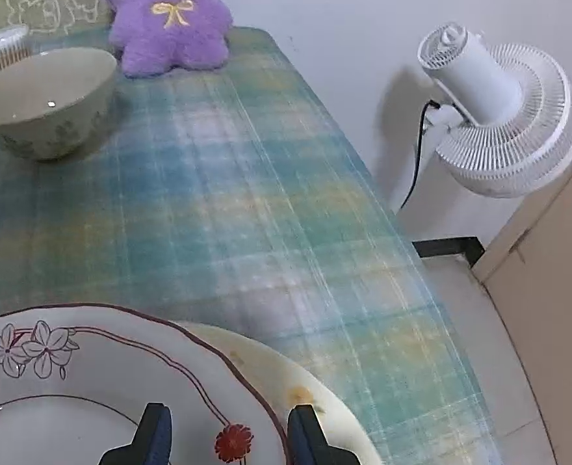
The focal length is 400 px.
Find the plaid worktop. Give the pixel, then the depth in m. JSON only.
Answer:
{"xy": [230, 233], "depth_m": 0.271}

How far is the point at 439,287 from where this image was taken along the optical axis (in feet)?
4.04

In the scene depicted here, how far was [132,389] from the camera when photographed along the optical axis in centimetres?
12.2

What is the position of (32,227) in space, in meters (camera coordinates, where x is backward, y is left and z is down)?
(-0.247, 0.179, -0.011)

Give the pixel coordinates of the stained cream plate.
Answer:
(334, 428)

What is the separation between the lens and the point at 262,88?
1.347 ft

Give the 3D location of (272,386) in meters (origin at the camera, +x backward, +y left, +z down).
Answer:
(-0.157, 0.005, 0.063)

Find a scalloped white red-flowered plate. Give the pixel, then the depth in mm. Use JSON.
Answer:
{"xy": [74, 389], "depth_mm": 127}

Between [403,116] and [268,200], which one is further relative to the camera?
[403,116]

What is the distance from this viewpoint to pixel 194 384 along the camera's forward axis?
0.11m

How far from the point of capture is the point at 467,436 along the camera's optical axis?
8.10 inches

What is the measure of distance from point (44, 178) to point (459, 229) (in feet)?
3.97

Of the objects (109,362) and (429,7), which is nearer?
(109,362)

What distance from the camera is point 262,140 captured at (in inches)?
13.69

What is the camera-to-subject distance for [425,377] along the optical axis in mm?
227

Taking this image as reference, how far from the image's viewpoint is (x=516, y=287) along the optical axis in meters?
1.14

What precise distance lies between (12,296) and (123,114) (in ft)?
0.68

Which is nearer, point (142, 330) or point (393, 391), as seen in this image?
point (142, 330)

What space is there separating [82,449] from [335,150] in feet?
1.01

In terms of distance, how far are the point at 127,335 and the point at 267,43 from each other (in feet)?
1.55
